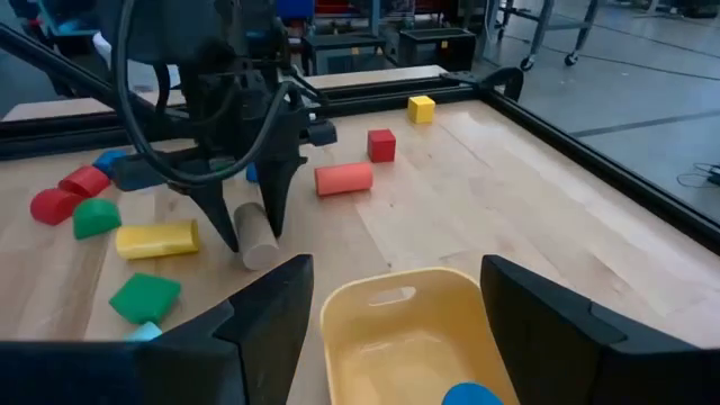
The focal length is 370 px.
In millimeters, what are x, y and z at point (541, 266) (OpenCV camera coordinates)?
(160, 56, 324)

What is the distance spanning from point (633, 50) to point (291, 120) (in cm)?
458.5

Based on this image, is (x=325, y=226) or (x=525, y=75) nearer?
(x=325, y=226)

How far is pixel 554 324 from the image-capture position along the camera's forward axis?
0.070 m

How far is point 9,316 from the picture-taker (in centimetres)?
26.9

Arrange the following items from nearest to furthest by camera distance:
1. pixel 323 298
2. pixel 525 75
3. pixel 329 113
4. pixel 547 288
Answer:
pixel 547 288
pixel 323 298
pixel 329 113
pixel 525 75

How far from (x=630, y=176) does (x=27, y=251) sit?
61.6cm

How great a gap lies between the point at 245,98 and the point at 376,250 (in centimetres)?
17.1

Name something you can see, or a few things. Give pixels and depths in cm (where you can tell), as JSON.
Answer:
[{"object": "yellow bin", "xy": [405, 326], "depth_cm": 25.8}, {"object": "blue block", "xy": [473, 396]}]

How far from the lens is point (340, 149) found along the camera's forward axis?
1.579 ft

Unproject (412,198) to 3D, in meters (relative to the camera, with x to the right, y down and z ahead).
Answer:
(0.054, -0.006, 0.398)

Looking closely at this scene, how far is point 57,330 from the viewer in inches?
10.28

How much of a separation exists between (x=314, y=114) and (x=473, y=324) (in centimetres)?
39.3

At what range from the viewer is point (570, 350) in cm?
6.5

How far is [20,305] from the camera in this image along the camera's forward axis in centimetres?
27.6

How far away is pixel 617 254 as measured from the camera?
0.337m

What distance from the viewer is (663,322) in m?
0.280

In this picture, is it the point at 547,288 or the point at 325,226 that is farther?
the point at 325,226
